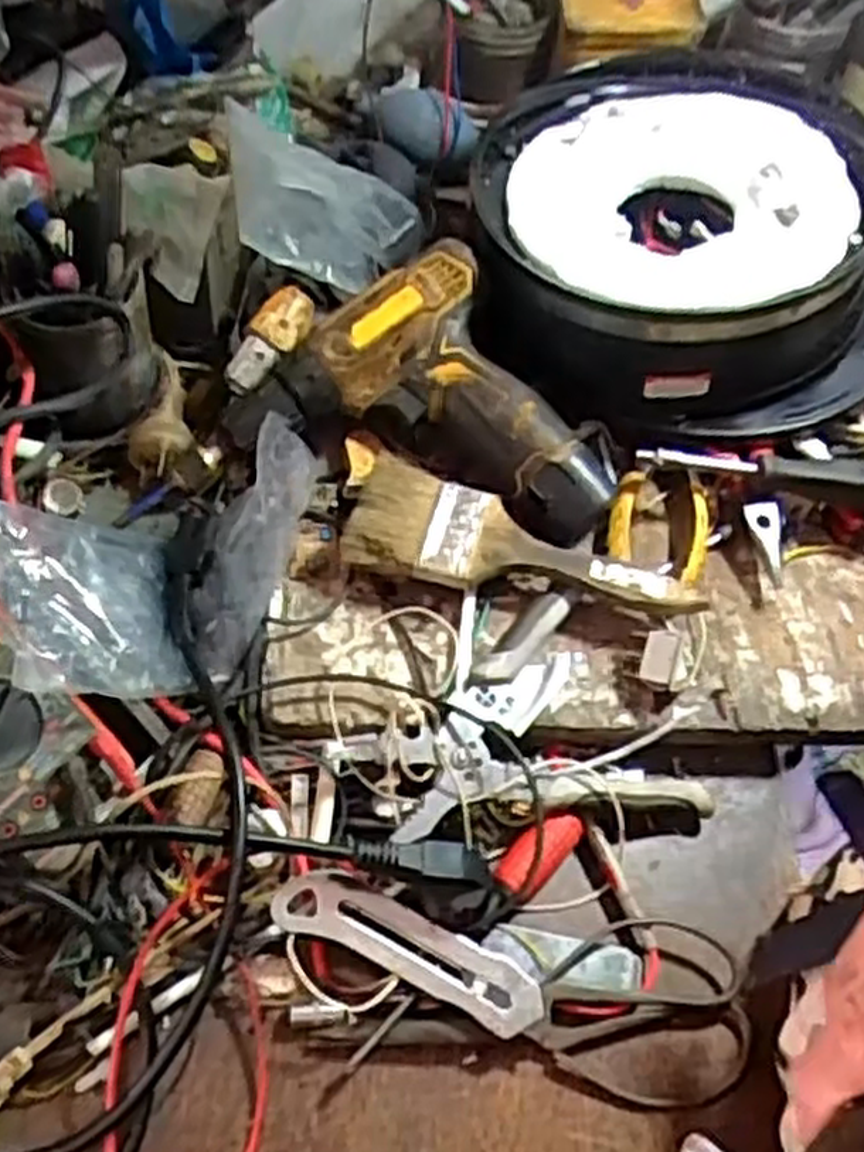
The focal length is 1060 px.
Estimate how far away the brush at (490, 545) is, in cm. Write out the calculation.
Edge pixels: (365, 477), (705, 609)
Real size across the line of sight ≈ 20.7 cm
Size in the image = √((705 - 365)² + (609 - 477)²) = 365 px
Distance from the camera = focal length · real size / size in the image = 1060 · 20.7 / 365 = 60.1 cm
